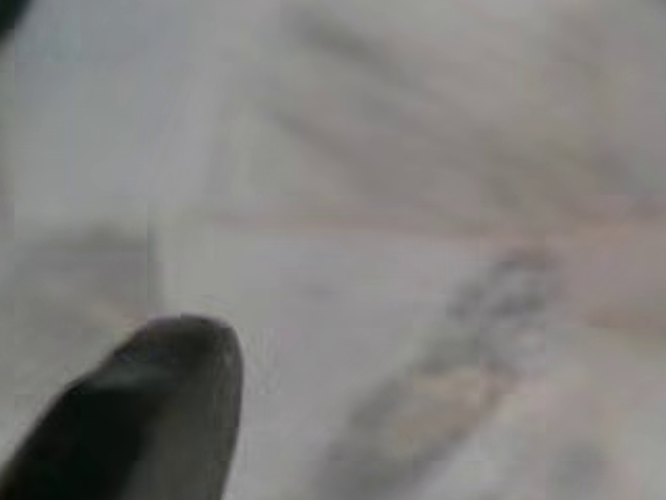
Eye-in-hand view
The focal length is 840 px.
* **more distant of pixel x=330, y=457 / pixel x=378, y=19:** pixel x=378, y=19
* **distance camera to pixel x=525, y=241:** 686 mm
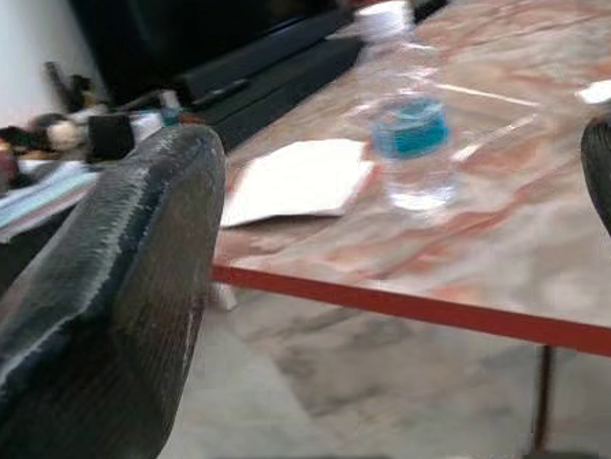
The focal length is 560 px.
* **more distant of pixel x=500, y=96 / pixel x=397, y=114:** pixel x=500, y=96
* **distance camera to pixel x=582, y=17:** 664 mm
